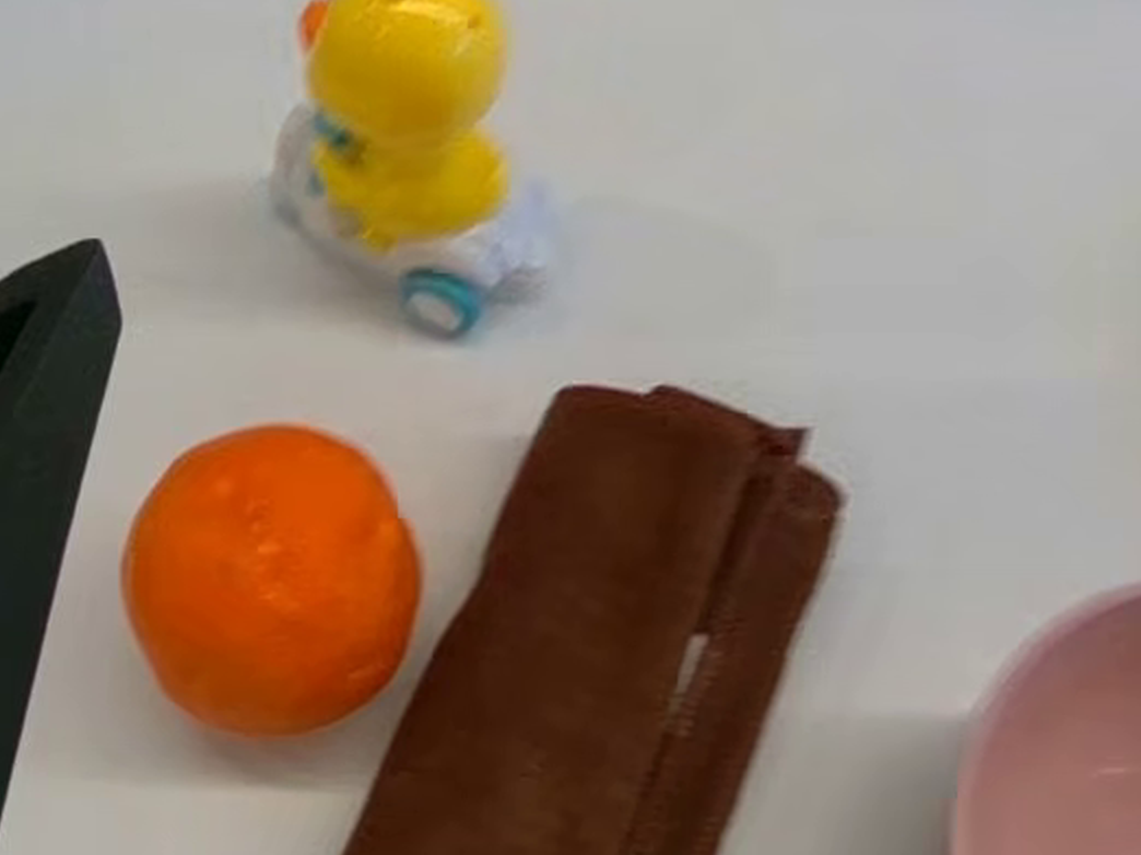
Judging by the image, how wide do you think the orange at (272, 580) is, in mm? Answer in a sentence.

The physical width of the orange at (272, 580) comes out to 69 mm.

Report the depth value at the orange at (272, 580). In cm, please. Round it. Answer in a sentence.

The orange at (272, 580) has a depth from the camera of 33 cm.

